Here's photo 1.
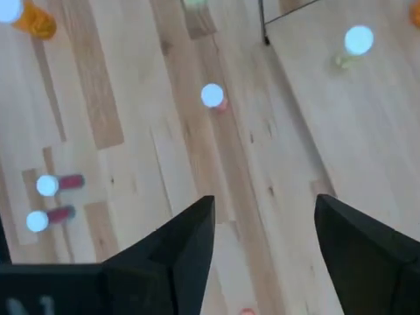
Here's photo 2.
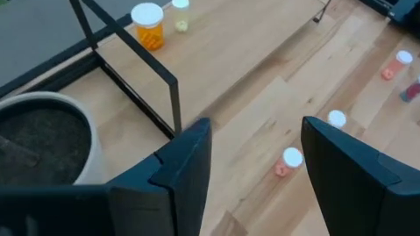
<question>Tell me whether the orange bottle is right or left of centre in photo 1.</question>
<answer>left</answer>
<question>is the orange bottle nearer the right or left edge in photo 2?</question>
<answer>left</answer>
